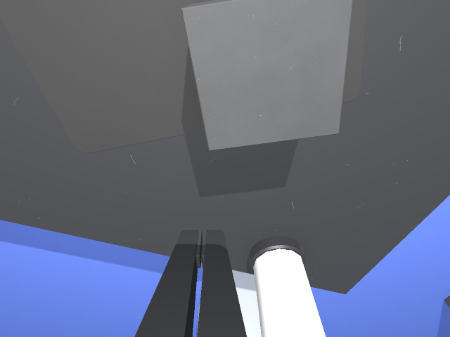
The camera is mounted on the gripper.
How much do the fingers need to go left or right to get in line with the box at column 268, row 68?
right 0.042 meters
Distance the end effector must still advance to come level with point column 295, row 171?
0.201 meters
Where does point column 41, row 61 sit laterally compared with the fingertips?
left 0.176 meters
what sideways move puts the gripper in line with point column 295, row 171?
right 0.103 meters
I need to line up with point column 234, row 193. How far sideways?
right 0.023 meters
